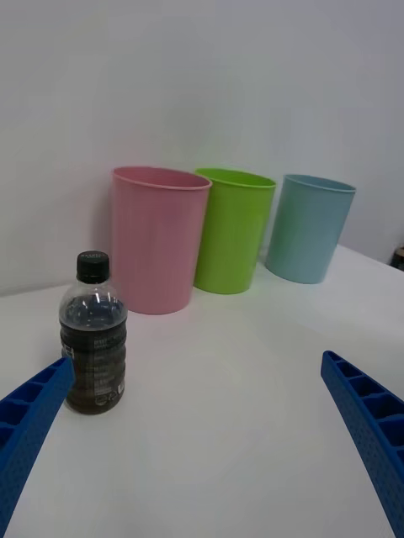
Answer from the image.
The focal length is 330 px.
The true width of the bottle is seven centimetres.
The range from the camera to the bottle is thirty-two centimetres.
